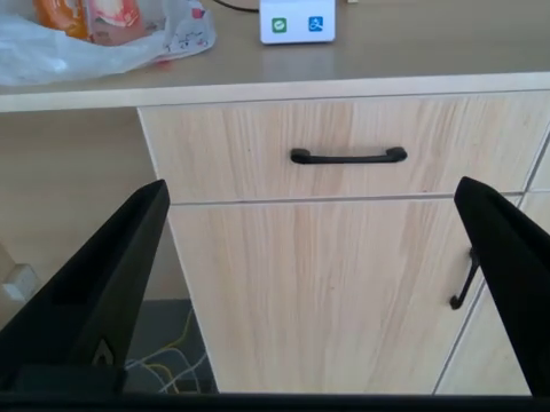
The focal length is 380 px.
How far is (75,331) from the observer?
0.07 m

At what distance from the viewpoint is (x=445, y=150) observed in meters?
0.41

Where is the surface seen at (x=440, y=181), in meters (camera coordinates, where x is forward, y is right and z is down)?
(0.441, 0.200, -0.030)

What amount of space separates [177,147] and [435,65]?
11.11 inches

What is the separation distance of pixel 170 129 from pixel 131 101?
0.04 m

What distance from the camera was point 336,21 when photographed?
526 mm

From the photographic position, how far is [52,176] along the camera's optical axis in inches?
35.71

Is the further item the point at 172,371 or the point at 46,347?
the point at 172,371

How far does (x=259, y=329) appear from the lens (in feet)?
2.09

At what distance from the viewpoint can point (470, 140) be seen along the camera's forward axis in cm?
40.5

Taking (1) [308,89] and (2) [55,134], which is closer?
(1) [308,89]

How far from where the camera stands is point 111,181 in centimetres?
91.5

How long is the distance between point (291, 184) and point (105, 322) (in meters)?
0.36

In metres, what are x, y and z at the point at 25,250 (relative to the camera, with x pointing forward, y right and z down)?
(1.082, -0.707, 0.125)

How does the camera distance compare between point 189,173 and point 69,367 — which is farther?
point 189,173

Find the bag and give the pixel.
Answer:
(72,41)

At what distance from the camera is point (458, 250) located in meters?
0.53

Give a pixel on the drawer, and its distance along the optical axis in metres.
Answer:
(346, 155), 0.408 metres

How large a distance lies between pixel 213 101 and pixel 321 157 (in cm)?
12.2
